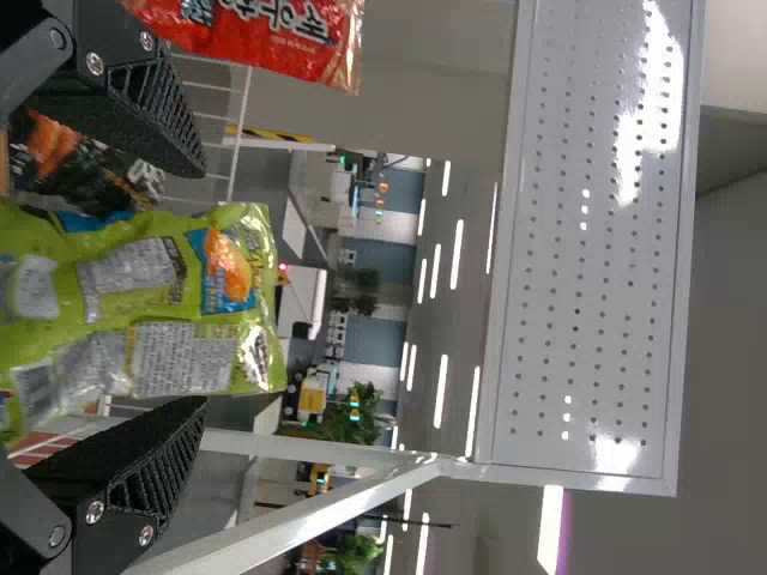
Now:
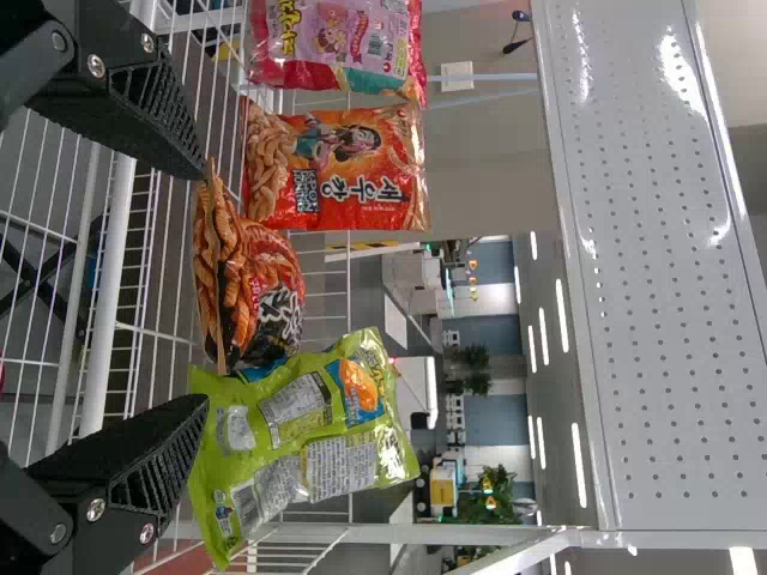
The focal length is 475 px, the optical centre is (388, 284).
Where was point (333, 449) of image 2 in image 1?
[176, 337]
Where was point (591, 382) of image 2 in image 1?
[499, 308]
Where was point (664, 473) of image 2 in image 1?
[550, 412]
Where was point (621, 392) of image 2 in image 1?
[528, 323]
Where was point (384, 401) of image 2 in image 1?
[257, 294]
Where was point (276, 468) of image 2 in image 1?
[88, 347]
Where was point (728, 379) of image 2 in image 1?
[633, 327]
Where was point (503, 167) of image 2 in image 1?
[440, 81]
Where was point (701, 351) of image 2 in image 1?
[616, 294]
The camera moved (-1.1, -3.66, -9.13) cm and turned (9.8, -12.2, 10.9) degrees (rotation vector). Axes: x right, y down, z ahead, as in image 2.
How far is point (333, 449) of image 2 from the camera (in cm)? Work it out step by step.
Same point in image 1: (176, 337)
Lens distortion: small
Corrected for the turn = (176, 337) rotated by (-9.8, 12.2, -10.9) degrees = (303, 444)
Parallax in x = 303 - 333 = -30 px
Pixels from centre = 303 - 388 = -85 px
Depth = (focal length * move right - pixels from centre * move ahead) / parallax = (475 * (-1.1) - (-85) * (-9.13)) / (-30) = (-522.5 - 776.05) / (-30) = -1298.55 / (-30) = 43.3 cm
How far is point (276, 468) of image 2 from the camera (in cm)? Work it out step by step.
Same point in image 1: (88, 347)
Lens distortion: small
Corrected for the turn = (88, 347) rotated by (-9.8, 12.2, -10.9) degrees = (227, 466)
Parallax in x = 227 - 276 = -49 px
Pixels from centre = 227 - 388 = -161 px
Depth = (focal length * move right - pixels from centre * move ahead) / parallax = (475 * (-1.1) - (-161) * (-9.13)) / (-49) = (-522.5 - 1469.93) / (-49) = -1992.43 / (-49) = 40.7 cm
